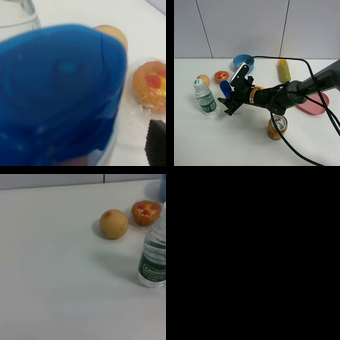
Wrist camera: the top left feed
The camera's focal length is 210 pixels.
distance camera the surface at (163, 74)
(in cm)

23.1 cm.

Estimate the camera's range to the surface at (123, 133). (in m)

0.232 m.

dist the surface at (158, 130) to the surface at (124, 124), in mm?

134 mm.

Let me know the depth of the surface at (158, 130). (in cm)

10.7 cm.

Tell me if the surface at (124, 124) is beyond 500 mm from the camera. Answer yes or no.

No.

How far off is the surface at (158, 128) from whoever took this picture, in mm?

107 mm.

